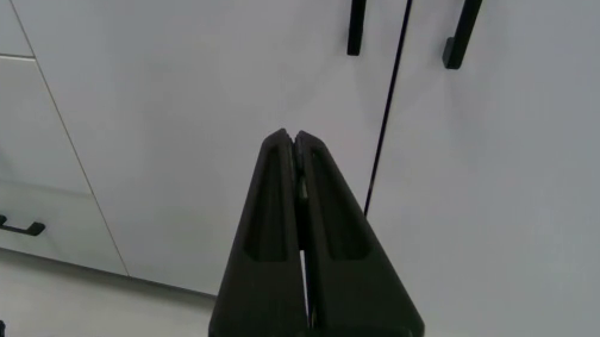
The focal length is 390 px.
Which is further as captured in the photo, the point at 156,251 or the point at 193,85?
the point at 156,251

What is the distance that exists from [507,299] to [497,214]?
157mm

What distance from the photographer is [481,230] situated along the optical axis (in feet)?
1.485

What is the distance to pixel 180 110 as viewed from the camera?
1.409 feet

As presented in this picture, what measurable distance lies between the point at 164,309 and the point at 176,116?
1.563ft

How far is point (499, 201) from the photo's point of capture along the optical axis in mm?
422

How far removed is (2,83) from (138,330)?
498 millimetres

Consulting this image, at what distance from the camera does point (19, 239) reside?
2.290 feet

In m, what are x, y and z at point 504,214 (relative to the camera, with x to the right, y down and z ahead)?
(0.214, 0.049, 0.432)

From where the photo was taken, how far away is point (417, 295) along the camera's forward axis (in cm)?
55.4

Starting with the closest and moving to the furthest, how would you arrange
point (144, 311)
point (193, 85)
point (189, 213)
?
point (193, 85) < point (189, 213) < point (144, 311)

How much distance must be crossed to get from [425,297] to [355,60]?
36.1 cm

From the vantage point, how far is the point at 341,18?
0.333 meters

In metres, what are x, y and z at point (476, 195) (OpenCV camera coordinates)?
(0.182, 0.028, 0.421)

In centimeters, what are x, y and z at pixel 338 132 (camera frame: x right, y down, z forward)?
(3.9, -3.7, 40.9)

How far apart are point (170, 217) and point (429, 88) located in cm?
39.2

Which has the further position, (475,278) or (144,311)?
(144,311)

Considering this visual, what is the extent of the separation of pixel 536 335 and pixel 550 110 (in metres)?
0.363

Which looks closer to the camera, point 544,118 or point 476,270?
point 544,118

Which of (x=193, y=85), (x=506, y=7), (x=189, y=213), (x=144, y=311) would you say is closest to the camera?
(x=506, y=7)

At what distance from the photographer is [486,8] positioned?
0.990ft

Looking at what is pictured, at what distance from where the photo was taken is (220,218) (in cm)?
54.1

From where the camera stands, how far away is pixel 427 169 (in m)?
0.411
